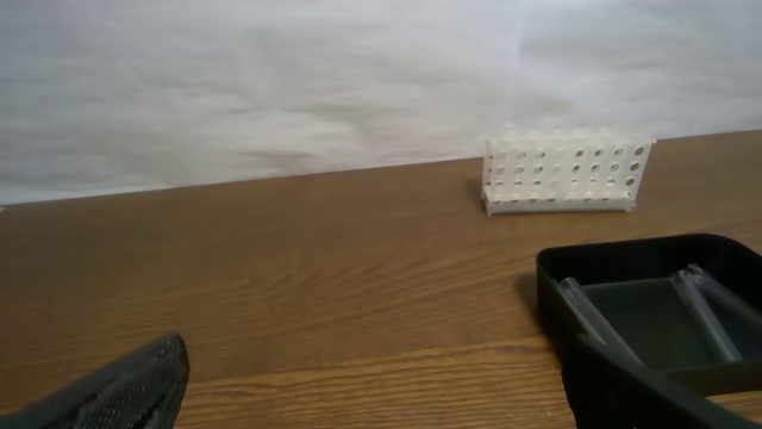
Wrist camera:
1. The white rack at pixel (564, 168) — left of the gripper or not?
nope
2. How much more must the gripper move forward for its fingers to be level with the white rack?
384 mm
